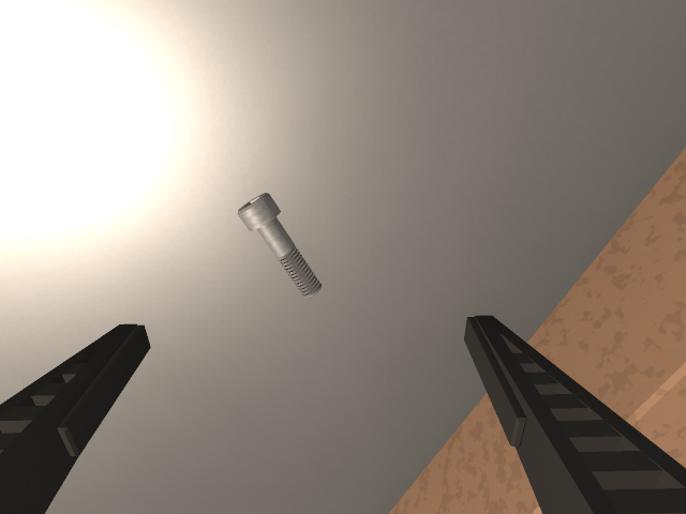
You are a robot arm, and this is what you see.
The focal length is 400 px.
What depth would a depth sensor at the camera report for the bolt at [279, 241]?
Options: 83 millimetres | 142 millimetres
83 millimetres
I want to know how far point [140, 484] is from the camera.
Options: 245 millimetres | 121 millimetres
121 millimetres
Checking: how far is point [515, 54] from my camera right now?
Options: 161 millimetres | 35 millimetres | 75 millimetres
75 millimetres
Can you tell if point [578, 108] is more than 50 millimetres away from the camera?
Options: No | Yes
Yes
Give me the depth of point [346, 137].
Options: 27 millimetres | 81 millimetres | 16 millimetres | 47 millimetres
81 millimetres
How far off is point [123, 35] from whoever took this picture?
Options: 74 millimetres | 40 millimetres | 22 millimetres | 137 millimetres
74 millimetres
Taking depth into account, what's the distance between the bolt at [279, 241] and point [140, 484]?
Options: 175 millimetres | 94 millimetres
94 millimetres
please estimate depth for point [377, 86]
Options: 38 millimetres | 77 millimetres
77 millimetres
